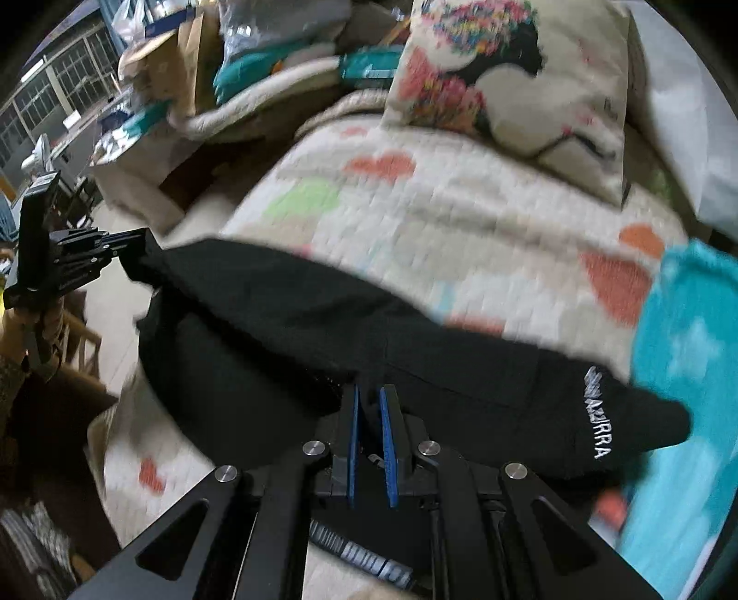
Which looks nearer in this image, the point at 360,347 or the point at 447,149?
the point at 360,347

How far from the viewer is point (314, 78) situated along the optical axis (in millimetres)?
391

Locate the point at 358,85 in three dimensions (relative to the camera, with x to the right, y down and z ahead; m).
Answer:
(-0.013, -0.439, 0.401)

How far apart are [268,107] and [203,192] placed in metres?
0.805

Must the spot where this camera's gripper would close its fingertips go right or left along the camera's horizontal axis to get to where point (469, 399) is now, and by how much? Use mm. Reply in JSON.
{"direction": "right", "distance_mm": 53}

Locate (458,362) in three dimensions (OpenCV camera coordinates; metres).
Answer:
(0.052, 0.024, 0.150)

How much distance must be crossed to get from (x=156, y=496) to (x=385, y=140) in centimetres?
52.8

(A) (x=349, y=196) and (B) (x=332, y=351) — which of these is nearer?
(B) (x=332, y=351)

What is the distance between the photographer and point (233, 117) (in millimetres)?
467

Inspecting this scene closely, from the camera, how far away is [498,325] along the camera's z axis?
0.220m

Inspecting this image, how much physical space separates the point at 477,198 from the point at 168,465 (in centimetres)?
42.5

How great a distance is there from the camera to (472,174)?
0.979ft

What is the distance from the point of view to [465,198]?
0.276m

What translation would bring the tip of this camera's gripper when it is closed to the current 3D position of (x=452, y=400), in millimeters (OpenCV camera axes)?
(43, 5, 6)

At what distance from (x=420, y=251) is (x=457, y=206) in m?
0.068

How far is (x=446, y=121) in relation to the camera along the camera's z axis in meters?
0.315

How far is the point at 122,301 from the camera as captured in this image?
2.713 feet

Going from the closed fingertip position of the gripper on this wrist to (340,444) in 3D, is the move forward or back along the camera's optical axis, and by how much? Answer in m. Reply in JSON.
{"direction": "back", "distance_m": 0.057}

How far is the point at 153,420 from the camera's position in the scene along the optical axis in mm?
223

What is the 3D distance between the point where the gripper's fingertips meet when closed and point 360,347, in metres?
0.035

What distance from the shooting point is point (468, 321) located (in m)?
0.227

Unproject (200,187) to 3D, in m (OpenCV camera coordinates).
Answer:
(-0.724, -0.577, 1.003)

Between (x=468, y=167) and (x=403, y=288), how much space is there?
0.196m

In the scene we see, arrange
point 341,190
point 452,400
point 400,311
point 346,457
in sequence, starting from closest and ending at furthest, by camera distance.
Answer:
1. point 346,457
2. point 452,400
3. point 400,311
4. point 341,190

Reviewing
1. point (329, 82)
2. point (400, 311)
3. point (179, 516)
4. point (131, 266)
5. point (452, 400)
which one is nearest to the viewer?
point (179, 516)

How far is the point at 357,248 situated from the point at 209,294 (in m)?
0.150

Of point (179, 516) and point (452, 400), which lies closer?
point (179, 516)
